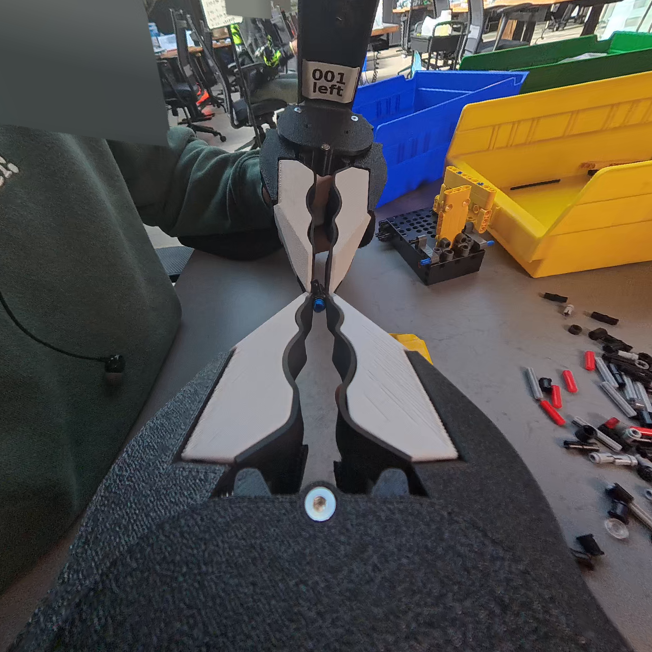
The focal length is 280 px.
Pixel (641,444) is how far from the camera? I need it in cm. approx. 16.2 cm
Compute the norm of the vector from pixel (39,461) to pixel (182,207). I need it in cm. approx. 29.5 cm
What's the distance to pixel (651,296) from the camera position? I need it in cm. approx. 23.6 cm
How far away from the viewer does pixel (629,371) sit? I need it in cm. approx. 18.9 cm
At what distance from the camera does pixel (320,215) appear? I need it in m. approx. 0.243 m
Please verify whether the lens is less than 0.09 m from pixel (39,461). nope
